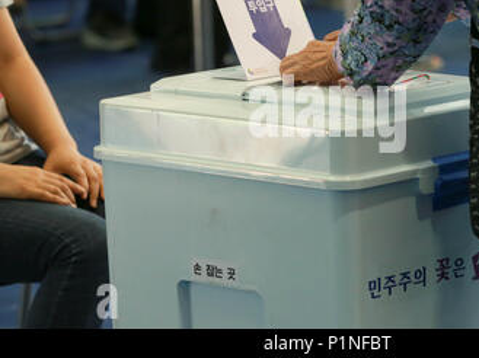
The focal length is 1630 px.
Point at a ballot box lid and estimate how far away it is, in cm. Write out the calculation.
Pixel: (289, 127)
Edges: (102, 127), (466, 130)
Size in pixels = √((466 − 102)² + (130 − 127)²) = 364 px
True size ≈ 53.0 cm
Distance from the camera = focal length × true size ÷ size in pixels = 1630 × 53.0 ÷ 364 = 237.3 cm
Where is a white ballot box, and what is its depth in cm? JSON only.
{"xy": [294, 205], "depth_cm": 230.5}
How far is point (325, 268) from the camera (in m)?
2.295
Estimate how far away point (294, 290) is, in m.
2.332
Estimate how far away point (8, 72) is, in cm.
283.5
